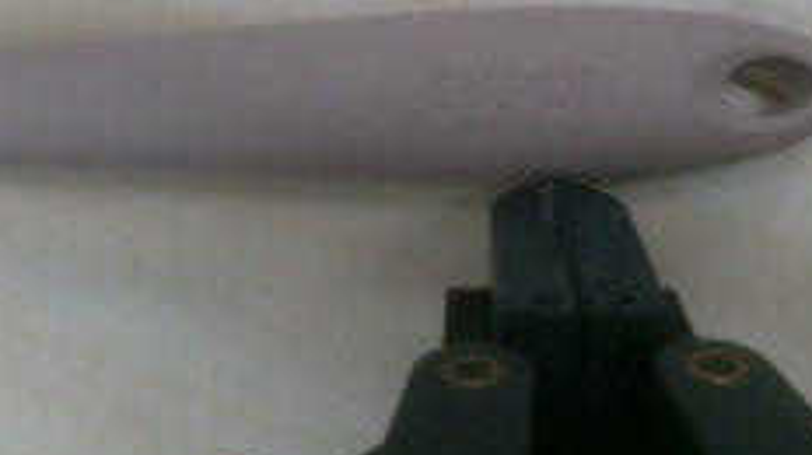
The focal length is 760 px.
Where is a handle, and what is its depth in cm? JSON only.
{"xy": [351, 96], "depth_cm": 8.6}
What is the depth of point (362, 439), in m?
0.127
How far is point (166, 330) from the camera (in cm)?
12.9
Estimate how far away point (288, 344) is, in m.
0.127
